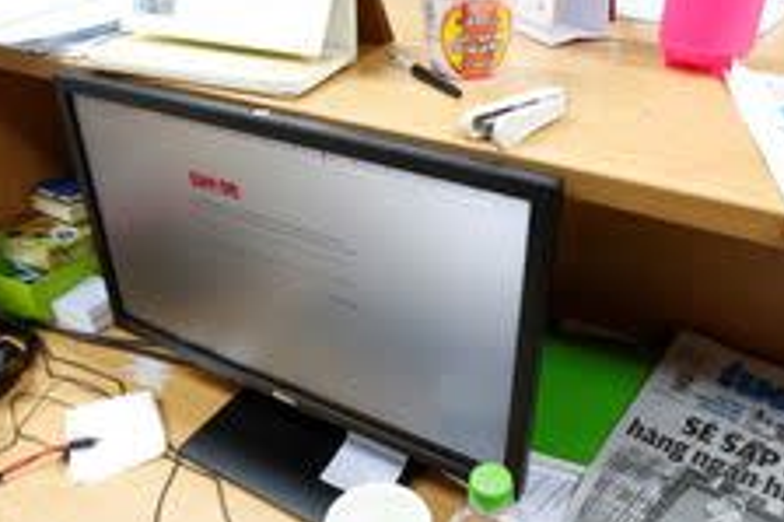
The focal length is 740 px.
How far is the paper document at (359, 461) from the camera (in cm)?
78.5
